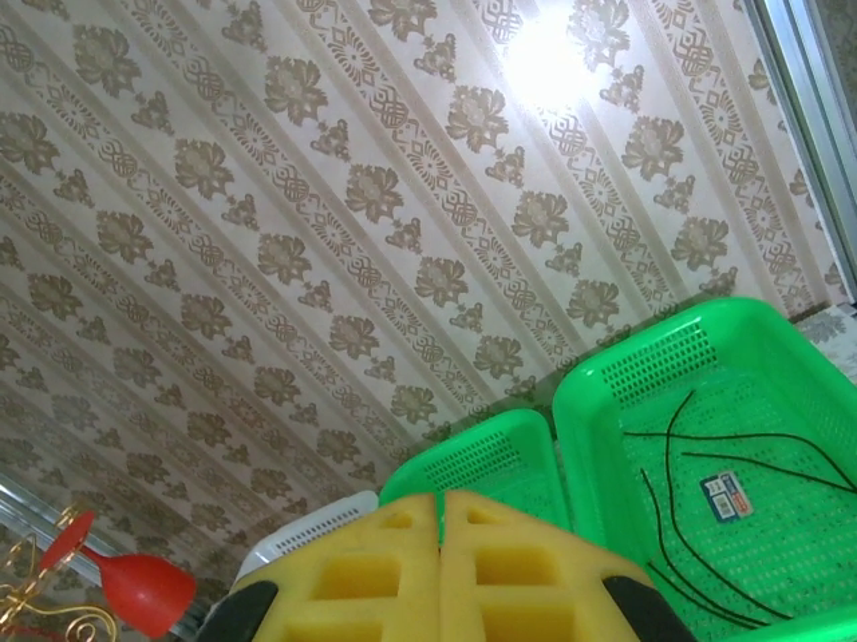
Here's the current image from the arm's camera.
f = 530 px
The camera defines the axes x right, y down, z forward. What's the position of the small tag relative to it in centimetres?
[29.9, 18.5, 51.9]

